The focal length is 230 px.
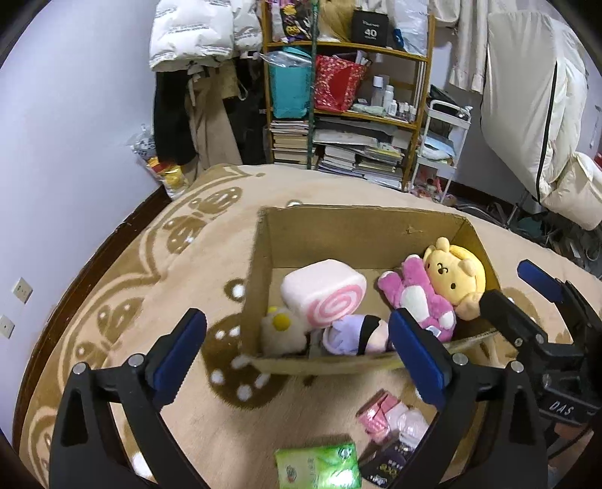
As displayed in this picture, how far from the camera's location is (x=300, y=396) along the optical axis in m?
0.209

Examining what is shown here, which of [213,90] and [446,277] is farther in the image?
[213,90]

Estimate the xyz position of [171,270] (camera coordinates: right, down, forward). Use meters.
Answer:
(-0.185, 0.036, 0.303)

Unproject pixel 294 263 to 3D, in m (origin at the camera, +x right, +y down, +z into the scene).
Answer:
(-0.005, 0.022, 0.297)

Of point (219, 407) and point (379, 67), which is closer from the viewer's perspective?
point (219, 407)

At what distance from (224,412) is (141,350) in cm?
13.3

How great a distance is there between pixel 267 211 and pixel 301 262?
0.096 meters

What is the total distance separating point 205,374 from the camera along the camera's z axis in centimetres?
21.6

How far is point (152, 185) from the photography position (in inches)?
41.59

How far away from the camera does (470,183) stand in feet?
3.610

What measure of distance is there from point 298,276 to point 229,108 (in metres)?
1.003

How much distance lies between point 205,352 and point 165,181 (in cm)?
103.6

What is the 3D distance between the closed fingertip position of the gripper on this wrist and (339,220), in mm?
131

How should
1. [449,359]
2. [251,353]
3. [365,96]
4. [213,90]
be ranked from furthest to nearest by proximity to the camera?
1. [365,96]
2. [213,90]
3. [251,353]
4. [449,359]

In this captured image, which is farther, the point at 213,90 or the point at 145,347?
the point at 213,90

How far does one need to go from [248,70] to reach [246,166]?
76.4cm

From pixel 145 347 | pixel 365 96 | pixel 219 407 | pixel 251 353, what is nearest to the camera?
pixel 251 353

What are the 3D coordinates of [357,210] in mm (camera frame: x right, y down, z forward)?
(60, -35, 229)

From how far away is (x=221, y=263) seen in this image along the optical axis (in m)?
0.315

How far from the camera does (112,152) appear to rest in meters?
0.745

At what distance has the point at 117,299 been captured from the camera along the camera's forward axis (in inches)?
11.07

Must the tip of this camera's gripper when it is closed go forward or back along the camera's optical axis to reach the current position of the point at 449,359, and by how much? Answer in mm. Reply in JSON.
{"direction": "back", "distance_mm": 65}

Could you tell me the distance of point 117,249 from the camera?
918mm

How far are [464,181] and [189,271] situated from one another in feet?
4.874

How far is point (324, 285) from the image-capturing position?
0.220 metres

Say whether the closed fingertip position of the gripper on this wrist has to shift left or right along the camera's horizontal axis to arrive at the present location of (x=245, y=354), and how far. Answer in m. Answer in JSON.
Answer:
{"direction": "left", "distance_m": 0.035}

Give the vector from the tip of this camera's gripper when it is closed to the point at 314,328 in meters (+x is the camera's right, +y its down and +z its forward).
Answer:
(0.017, 0.046, 0.088)
